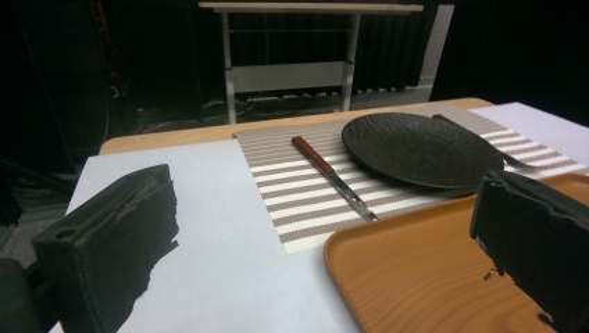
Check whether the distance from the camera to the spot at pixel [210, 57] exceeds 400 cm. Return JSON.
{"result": false}

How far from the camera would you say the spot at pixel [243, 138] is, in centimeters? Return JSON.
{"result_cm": 46.0}

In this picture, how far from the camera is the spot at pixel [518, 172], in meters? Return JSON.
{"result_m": 0.398}

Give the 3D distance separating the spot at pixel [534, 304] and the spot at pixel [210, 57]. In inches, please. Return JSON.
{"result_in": 80.4}

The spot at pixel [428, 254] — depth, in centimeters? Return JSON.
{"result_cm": 26.9}

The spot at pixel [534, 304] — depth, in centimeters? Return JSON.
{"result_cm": 23.2}

